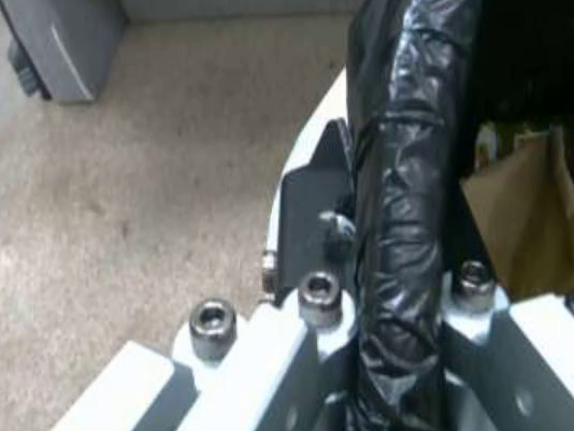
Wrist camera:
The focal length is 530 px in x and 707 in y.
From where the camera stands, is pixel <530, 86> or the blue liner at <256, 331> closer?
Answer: No blue liner in view, so I can't say.
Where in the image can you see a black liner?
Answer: <410, 95>
